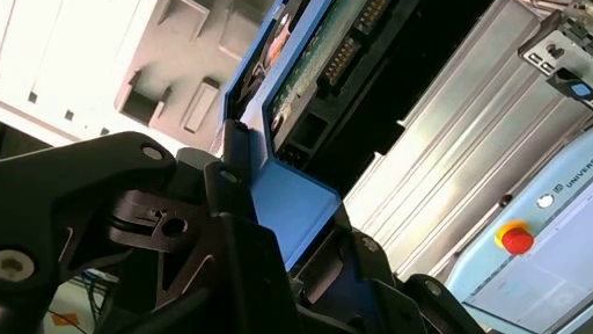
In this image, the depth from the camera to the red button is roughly 49cm.
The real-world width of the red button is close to 3cm.
